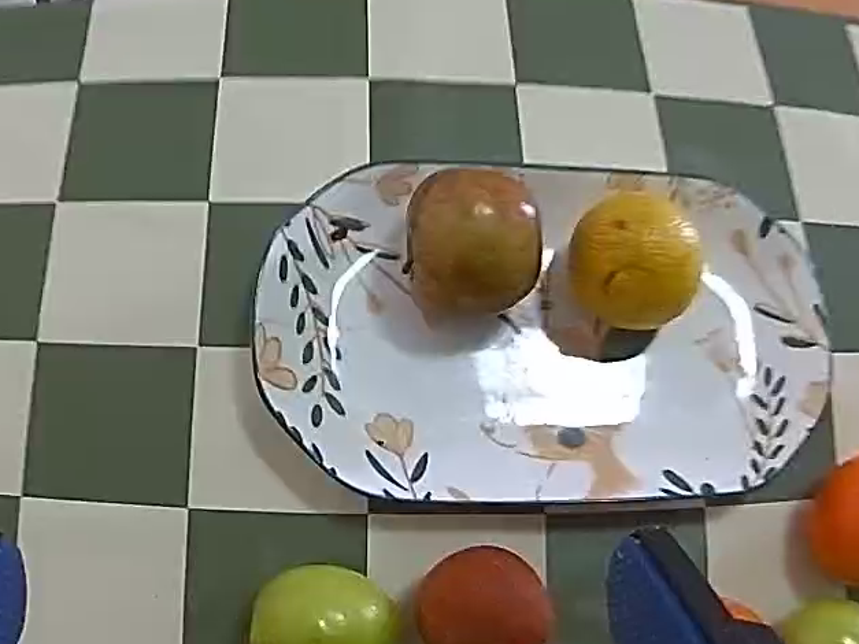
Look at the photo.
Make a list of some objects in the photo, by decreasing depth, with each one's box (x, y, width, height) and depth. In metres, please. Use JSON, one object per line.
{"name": "white floral plate", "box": [253, 163, 577, 344], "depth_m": 0.370}
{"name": "yellow fruit", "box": [564, 189, 139, 141], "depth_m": 0.333}

